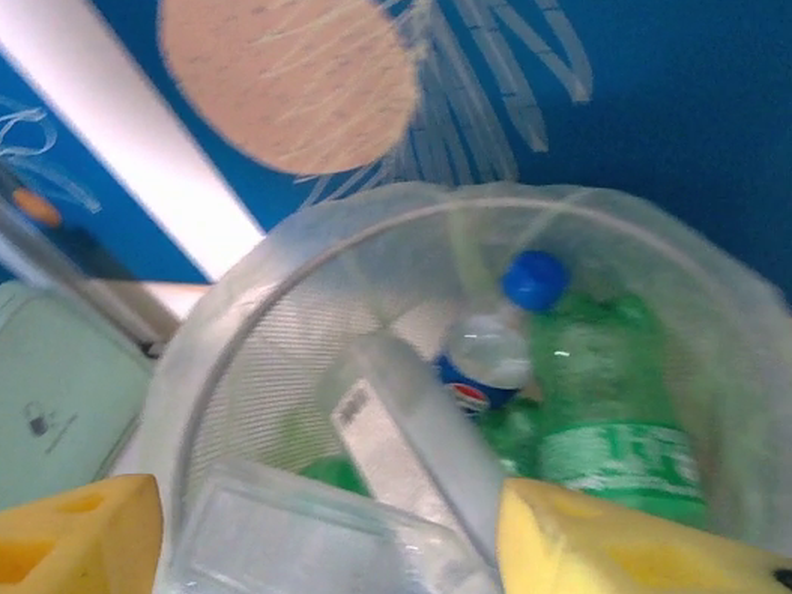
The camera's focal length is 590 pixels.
If the arm slides the green bottle at (615, 444) to the left in the image, does that move it away from or toward the blue-capped bottle at (484, 354)? -> Toward.
After a horizontal flip of this frame, like a selfie preview, where would the blue cap at (534, 281) appear: left or right? -> Left.
Trimming one side off the image so that the blue cap at (534, 281) stays in, which side goes, the right or left? -> Left.
Annotating this image, I draw a line starting at the green bottle at (615, 444) and ending at the gripper. Does it head left or right? -> Left.
